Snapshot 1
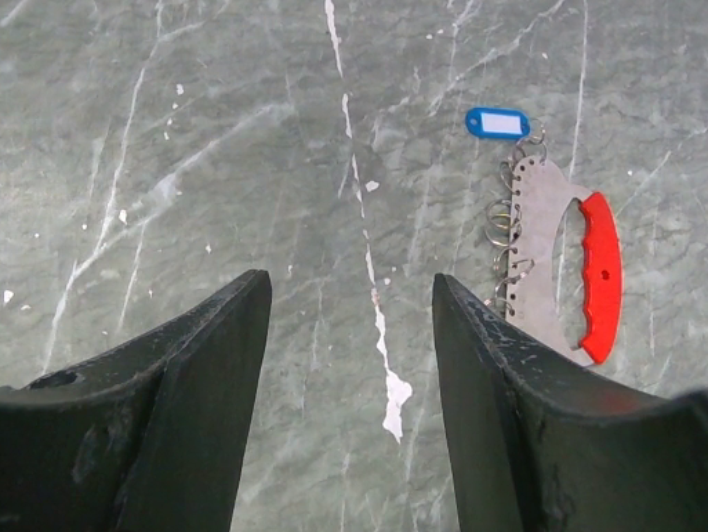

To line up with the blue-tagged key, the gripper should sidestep right.
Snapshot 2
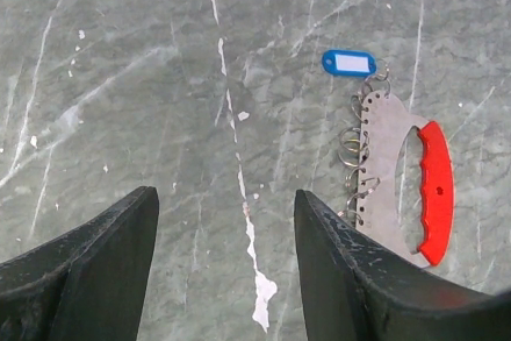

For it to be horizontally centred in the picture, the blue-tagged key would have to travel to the left.
